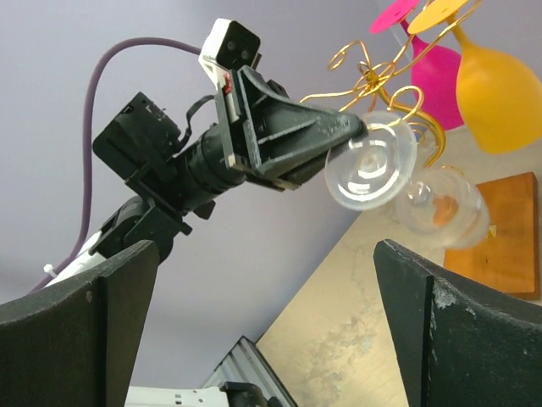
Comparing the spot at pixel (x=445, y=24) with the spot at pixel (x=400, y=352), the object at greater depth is the spot at pixel (x=445, y=24).
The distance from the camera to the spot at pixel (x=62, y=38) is 595 millimeters.
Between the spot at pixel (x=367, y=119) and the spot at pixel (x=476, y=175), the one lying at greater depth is the spot at pixel (x=476, y=175).
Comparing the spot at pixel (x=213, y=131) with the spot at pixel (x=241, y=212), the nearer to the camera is the spot at pixel (x=213, y=131).
